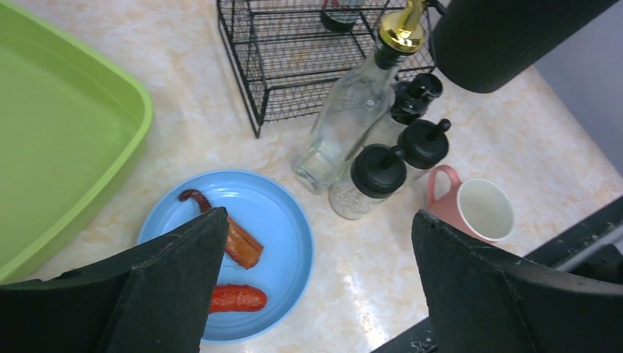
[request] If the robot kept only the right half of the image, would the pink mug still be visible?
Options: yes | no
[reply] yes
[request] Approaching the sausage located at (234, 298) to sweep it apart from the black cap located at (377, 168): come at it from the left or right, in camera terms?
Options: left | right
[reply] right
[request] Moving sideways at a steady speed, the pink mug would exit the picture quickest by heading which way, left or right?
Options: left | right
[reply] right
[request] If we want the black cap located at (377, 168) and the sausage less likely to touch, which way should the black cap located at (377, 168) be nudged sideways in the picture, right or left?
Options: left | right
[reply] right
